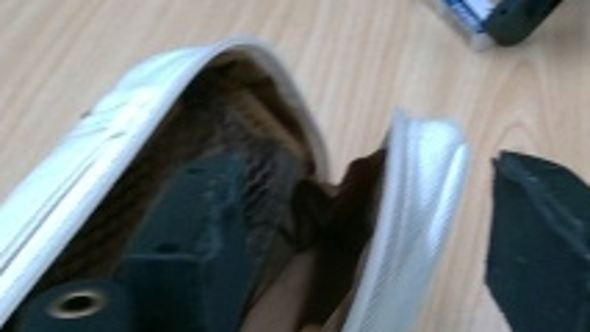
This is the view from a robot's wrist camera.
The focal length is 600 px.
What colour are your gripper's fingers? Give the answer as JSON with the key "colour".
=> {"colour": "black"}
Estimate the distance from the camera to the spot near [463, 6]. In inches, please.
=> The spot near [463, 6] appears at a camera distance of 11.0 inches.
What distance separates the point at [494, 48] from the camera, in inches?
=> Relative to the camera, the point at [494, 48] sits at a depth of 10.8 inches.
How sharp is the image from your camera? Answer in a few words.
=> Blurry and low in detail
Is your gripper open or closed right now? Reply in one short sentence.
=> My gripper is open, with its two dark fingers apart.
